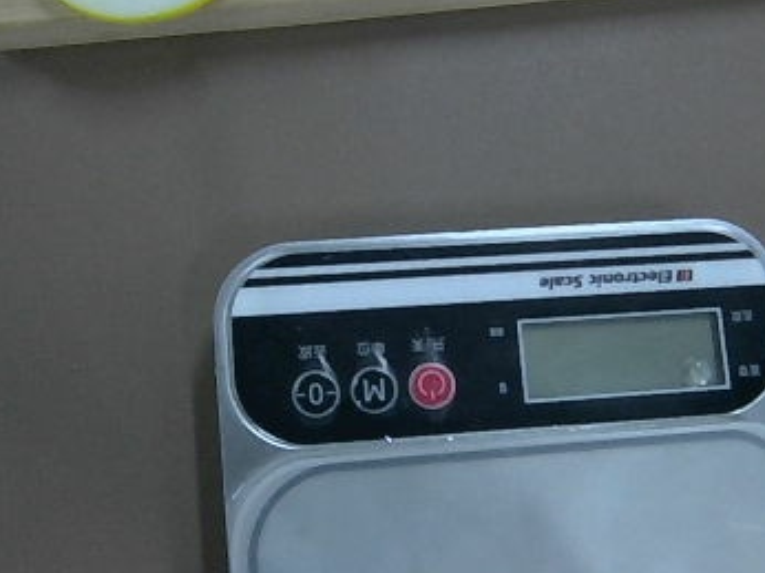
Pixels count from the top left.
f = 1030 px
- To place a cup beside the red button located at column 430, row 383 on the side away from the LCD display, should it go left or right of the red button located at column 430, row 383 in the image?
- Left.
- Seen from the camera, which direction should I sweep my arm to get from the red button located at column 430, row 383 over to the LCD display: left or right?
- Right.
